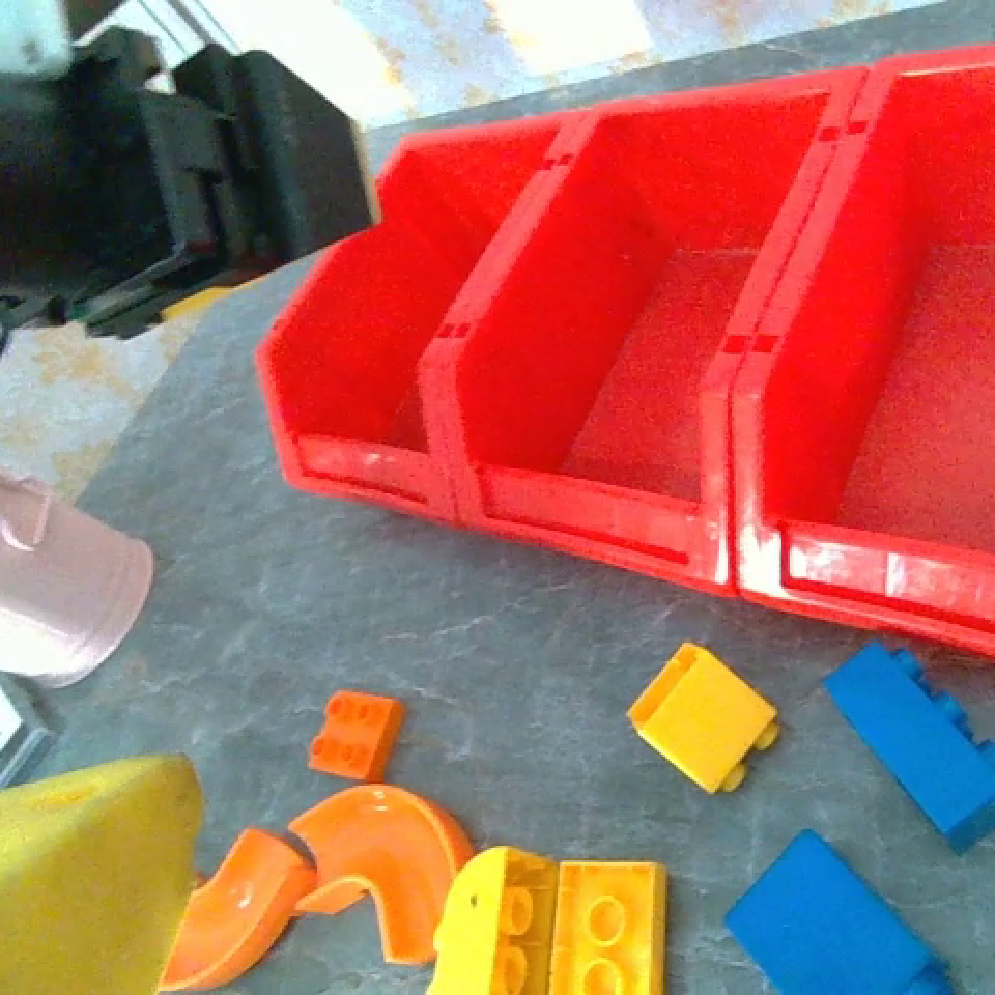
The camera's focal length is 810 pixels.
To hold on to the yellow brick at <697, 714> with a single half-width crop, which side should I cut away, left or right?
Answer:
Left.
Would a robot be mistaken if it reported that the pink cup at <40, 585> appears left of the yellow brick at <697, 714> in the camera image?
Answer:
No.
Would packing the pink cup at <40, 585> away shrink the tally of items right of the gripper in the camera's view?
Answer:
No.
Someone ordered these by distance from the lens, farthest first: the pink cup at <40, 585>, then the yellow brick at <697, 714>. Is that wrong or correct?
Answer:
Correct.
